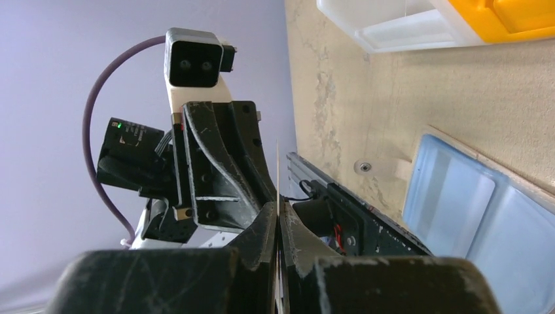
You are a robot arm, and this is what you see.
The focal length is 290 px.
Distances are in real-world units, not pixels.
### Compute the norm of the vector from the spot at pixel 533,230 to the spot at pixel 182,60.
26.1 centimetres

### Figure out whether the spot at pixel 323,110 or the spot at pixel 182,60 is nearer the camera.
the spot at pixel 182,60

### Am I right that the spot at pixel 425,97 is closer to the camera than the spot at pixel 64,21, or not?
yes

